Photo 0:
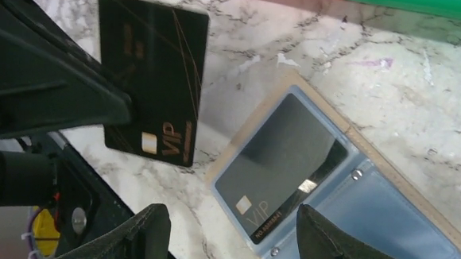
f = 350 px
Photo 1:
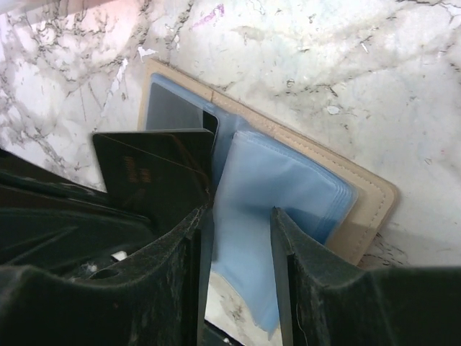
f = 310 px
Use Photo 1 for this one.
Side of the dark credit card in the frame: left.
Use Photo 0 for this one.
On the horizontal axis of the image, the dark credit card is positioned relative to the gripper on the left.
